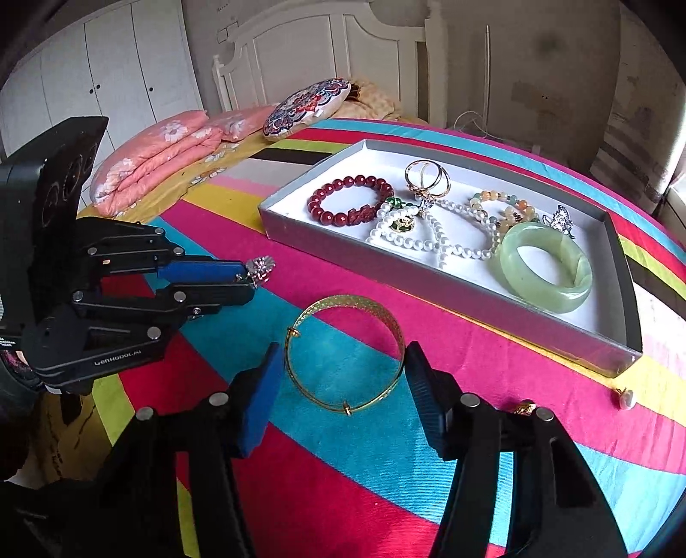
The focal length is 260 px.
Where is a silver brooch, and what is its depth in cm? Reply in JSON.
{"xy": [258, 268], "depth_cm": 16.9}
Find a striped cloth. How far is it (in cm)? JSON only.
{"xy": [332, 485], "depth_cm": 9.6}
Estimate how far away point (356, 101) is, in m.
0.862
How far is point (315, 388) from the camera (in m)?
0.130
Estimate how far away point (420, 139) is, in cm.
35.7
